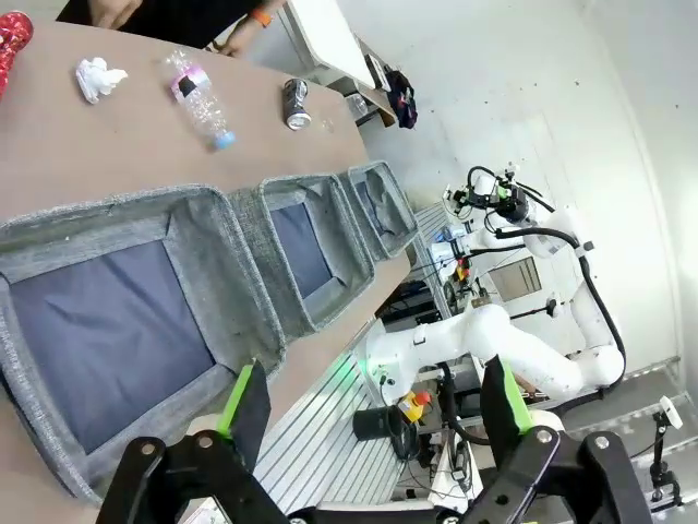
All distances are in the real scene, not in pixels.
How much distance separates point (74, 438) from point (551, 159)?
4.020 metres

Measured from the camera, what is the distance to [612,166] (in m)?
3.173

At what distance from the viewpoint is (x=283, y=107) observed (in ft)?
2.605

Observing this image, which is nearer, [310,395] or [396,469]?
[310,395]

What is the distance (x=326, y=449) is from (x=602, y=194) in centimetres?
367.3

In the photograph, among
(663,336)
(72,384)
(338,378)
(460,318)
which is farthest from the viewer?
(663,336)

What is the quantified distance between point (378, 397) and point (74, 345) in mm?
881

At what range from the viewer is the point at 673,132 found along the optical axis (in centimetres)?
237.2

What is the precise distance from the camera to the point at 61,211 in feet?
0.794

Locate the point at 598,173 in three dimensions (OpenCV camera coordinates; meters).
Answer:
(2.391, -0.919, 3.250)

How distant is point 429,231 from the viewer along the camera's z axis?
2.317 meters

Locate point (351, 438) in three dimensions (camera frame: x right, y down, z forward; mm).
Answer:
(0, 418, 912)

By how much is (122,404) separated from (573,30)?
4.377 meters

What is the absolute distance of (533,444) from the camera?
0.089 metres

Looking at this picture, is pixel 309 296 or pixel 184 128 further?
pixel 309 296

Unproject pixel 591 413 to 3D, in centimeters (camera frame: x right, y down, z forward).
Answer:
(236.1, 143.0, 321.4)

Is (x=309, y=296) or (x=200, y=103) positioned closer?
(x=200, y=103)

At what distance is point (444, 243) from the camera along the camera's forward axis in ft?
7.634

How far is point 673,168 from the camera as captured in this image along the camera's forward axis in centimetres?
255.1

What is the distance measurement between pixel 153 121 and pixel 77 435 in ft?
1.290

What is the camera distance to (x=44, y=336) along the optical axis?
26.8 centimetres

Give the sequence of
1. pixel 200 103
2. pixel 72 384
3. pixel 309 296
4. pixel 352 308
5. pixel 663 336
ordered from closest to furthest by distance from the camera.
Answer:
pixel 72 384 < pixel 200 103 < pixel 309 296 < pixel 352 308 < pixel 663 336

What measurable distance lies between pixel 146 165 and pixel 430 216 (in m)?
2.184
